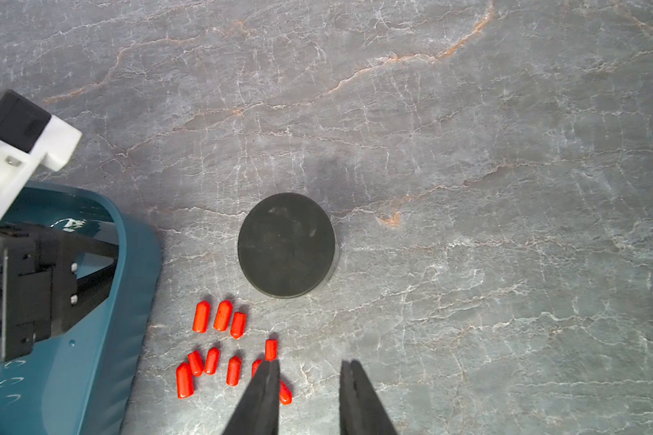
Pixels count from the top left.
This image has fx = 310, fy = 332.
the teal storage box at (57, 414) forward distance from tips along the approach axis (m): 0.10
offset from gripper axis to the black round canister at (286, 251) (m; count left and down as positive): [0.02, 0.03]
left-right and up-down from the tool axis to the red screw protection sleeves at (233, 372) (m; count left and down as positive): [0.06, 0.13]
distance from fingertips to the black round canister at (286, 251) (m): 0.12
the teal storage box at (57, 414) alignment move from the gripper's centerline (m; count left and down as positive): [0.22, 0.18]
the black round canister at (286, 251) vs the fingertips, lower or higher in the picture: higher
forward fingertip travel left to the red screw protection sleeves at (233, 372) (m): 0.10
